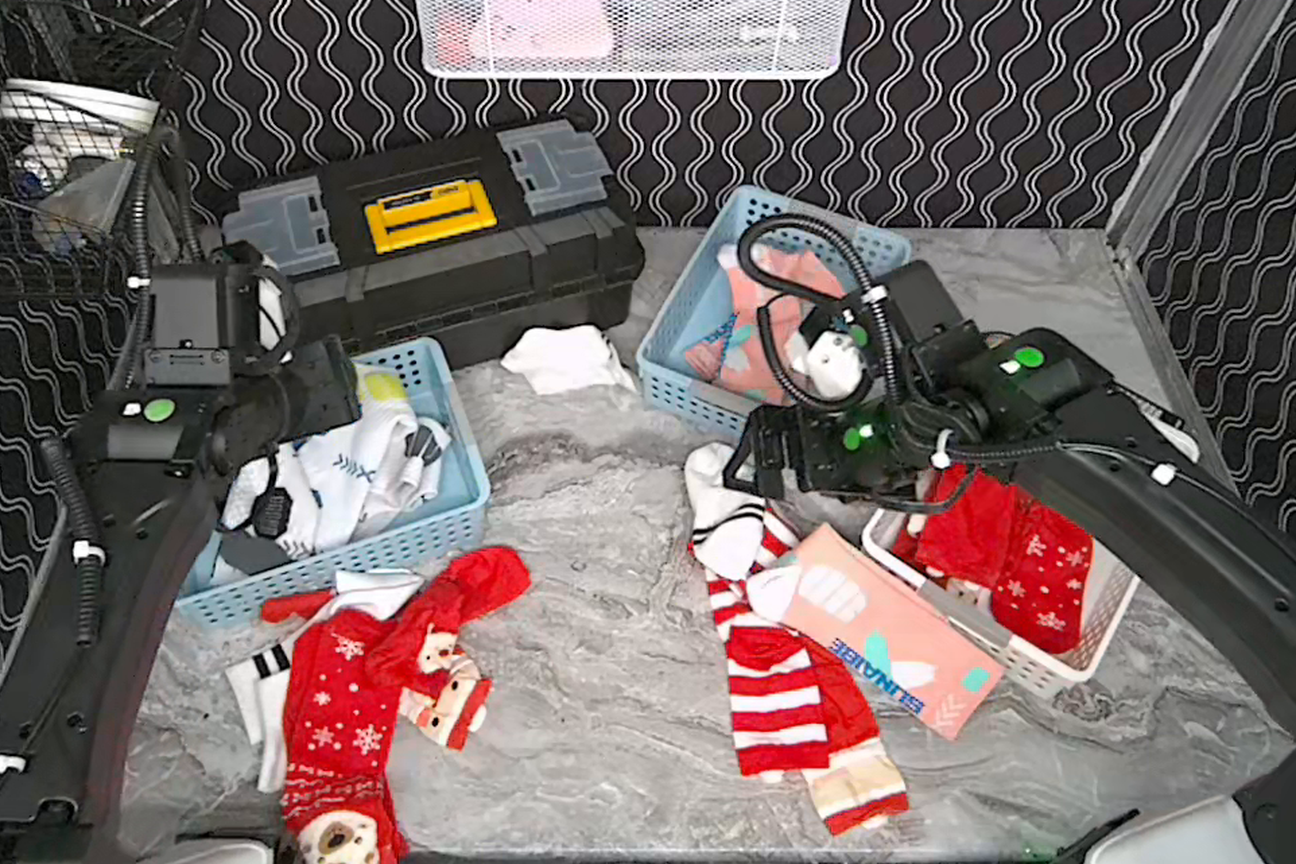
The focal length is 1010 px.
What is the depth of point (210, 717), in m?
0.87
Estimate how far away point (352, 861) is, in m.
0.77
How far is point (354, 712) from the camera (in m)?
0.85
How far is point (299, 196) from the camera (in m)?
1.01
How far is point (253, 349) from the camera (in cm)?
63.6
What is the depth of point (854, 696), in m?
0.88
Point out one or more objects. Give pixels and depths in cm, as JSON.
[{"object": "pink triangle card", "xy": [548, 7], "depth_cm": 88.2}]
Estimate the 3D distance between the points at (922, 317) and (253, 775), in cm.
64.4
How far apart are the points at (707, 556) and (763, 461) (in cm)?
23.4
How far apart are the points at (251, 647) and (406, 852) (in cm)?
23.2
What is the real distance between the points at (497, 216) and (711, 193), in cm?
34.0
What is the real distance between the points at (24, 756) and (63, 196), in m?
0.55
